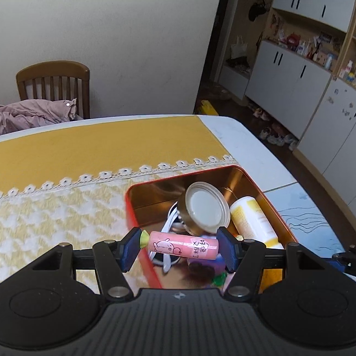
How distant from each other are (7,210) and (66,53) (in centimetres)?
89.8

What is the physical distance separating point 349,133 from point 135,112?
1733 millimetres

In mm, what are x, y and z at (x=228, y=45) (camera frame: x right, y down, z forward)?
(708, -1890, 2409)

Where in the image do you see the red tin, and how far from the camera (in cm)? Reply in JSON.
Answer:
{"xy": [238, 168], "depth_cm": 30.8}

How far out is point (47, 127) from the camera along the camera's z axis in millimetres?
402

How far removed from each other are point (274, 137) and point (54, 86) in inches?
79.08

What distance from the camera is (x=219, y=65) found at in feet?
8.693

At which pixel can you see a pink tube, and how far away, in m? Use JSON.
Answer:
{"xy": [183, 247], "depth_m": 0.141}

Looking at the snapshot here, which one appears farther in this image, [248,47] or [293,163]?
[248,47]

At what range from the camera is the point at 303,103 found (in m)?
1.659

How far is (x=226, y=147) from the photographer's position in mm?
451

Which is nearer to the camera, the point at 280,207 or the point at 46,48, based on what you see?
the point at 280,207

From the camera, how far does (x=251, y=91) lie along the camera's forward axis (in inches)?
89.54

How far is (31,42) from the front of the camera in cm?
63.0

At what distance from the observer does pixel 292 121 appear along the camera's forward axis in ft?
6.027

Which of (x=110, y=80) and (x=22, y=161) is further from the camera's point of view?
(x=110, y=80)

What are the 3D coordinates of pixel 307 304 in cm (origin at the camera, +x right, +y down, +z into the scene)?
(4.0, 3.9, 4.4)

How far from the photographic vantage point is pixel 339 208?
1.466 meters

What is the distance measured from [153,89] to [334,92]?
156.5 centimetres
